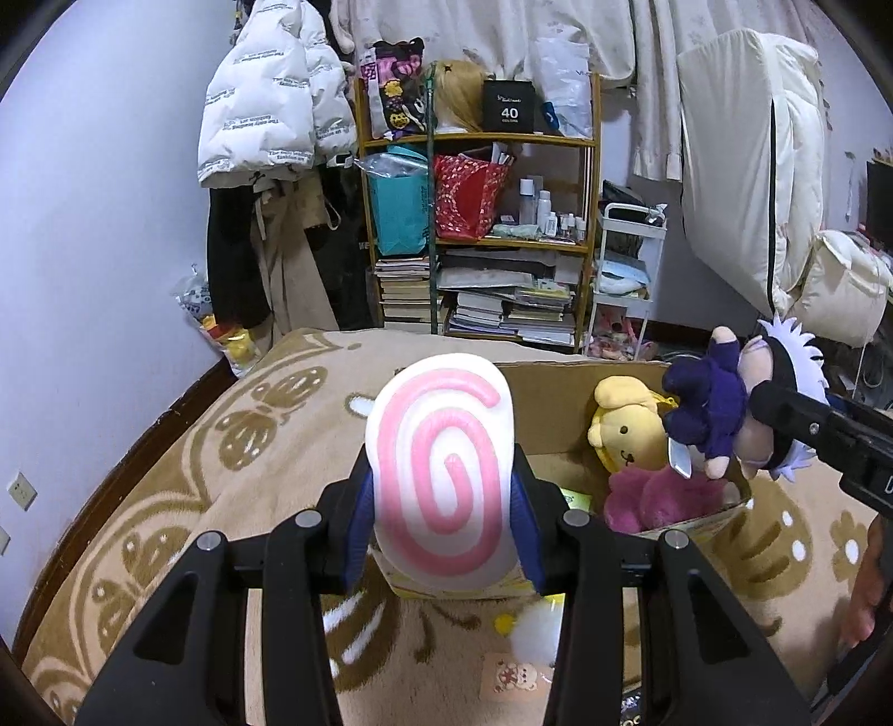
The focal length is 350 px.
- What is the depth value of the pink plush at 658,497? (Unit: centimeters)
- 18.7 cm from the camera.
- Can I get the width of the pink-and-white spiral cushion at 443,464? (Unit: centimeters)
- It measures about 4.2 cm.
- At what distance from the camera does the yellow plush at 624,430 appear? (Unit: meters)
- 0.245 m.
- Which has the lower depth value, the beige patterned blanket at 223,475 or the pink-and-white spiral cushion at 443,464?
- The pink-and-white spiral cushion is nearer the lens.
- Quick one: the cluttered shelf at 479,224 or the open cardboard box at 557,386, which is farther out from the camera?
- That's the cluttered shelf.
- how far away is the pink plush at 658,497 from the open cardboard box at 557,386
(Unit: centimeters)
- That's roughly 12.0 cm.
